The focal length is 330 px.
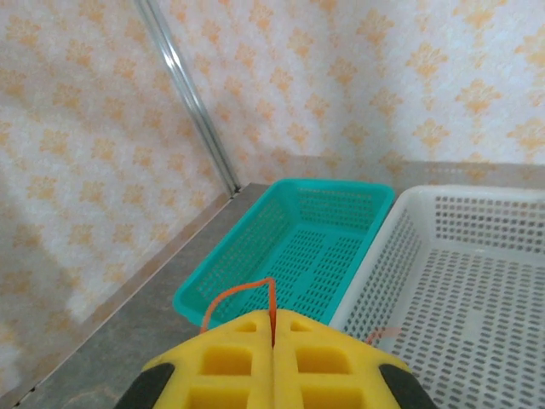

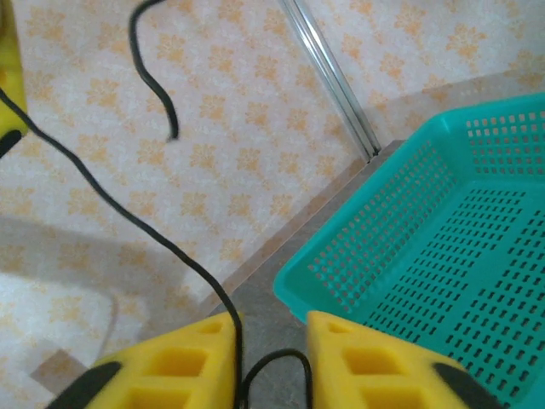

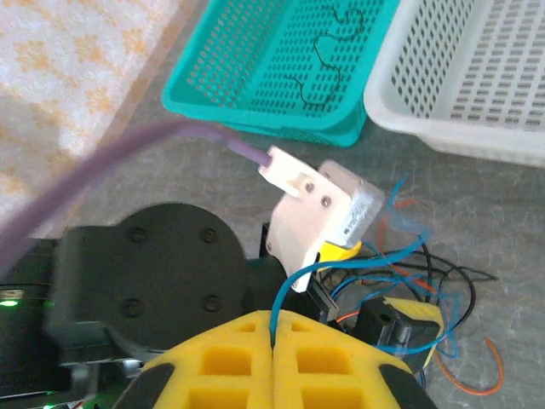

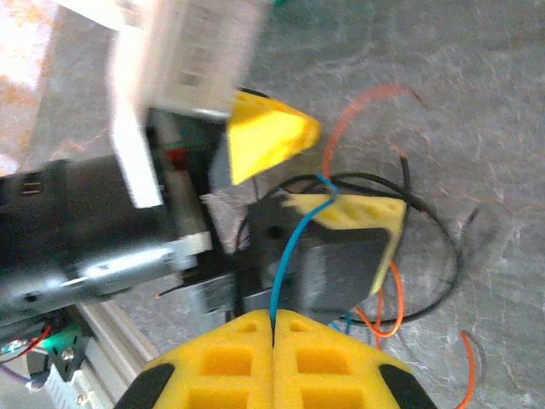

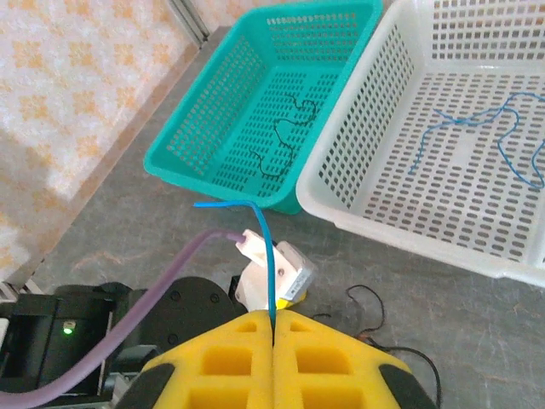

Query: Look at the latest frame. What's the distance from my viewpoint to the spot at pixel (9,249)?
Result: It's 67.0 centimeters away.
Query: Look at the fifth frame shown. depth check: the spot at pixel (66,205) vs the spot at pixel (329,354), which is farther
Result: I'd go with the spot at pixel (66,205).
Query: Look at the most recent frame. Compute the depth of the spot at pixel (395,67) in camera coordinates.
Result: It's 45.5 centimeters away.
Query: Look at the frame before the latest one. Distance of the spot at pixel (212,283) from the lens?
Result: The camera is 11.3 centimeters from the spot at pixel (212,283).
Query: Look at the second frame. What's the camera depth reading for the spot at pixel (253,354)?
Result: 45.4 centimeters or so.
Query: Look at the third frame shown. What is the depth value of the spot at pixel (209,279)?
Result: Maybe 12.5 centimeters.
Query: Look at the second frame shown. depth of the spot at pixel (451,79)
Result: I'd say 53.4 centimeters.
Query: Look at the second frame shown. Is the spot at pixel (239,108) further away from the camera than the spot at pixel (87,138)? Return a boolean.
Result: true
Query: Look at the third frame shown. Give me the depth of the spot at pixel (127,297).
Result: That's 11.3 centimeters.
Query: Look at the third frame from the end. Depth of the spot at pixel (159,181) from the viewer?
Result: It's 52.4 centimeters away.
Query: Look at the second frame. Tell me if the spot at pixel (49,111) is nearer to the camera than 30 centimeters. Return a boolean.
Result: false
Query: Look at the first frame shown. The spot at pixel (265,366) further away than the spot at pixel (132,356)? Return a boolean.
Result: false
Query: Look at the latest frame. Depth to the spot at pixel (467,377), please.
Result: Around 31.0 centimeters.
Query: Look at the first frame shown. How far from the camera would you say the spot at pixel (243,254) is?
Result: That's 63.4 centimeters.
